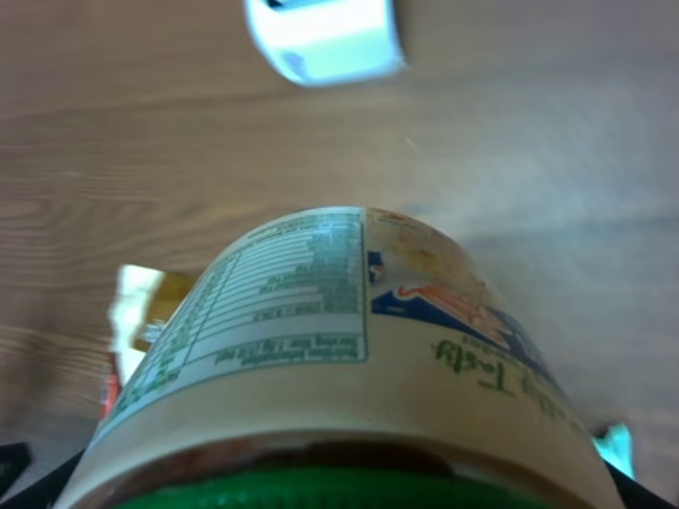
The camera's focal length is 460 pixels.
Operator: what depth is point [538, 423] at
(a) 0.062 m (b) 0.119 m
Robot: a
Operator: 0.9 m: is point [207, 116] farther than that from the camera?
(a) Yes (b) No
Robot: b
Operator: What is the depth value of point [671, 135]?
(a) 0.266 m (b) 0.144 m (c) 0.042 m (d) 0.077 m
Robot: a
